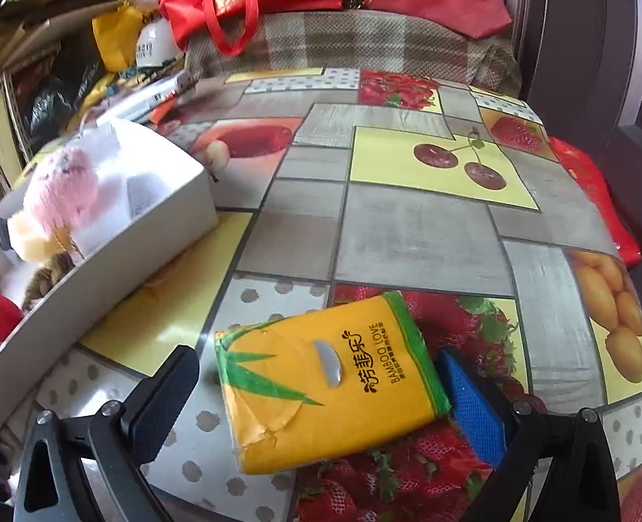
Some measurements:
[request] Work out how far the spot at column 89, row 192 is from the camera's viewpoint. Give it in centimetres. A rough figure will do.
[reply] 14
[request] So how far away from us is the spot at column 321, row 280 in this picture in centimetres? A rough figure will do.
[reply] 14
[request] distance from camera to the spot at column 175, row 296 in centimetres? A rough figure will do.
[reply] 14
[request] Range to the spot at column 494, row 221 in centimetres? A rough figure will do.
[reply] 17
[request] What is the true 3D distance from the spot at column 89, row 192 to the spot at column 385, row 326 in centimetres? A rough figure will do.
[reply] 20
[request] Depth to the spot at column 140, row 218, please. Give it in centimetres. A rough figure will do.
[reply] 12
